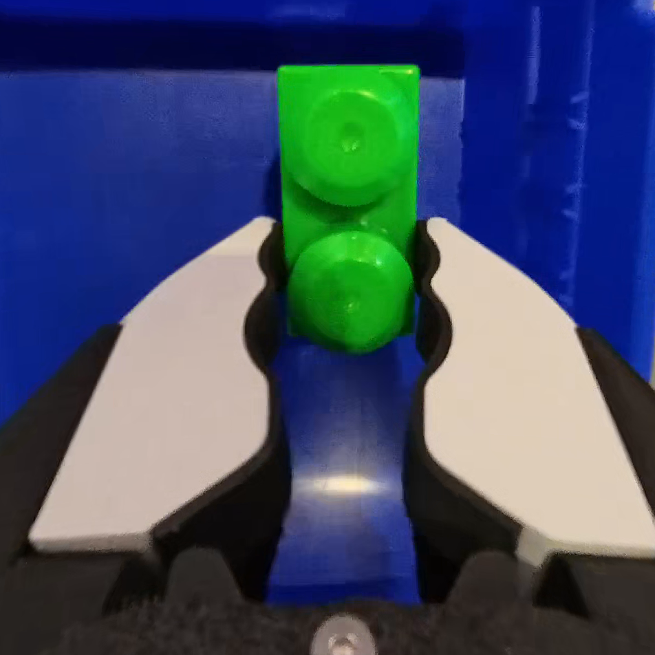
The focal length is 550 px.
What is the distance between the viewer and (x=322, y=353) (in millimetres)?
229

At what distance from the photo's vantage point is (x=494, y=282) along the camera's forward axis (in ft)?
0.336

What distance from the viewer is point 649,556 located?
6.3 cm

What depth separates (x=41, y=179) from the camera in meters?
0.201

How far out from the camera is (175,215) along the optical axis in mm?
208

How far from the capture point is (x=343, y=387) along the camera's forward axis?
234 millimetres

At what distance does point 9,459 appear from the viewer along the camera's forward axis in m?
0.074
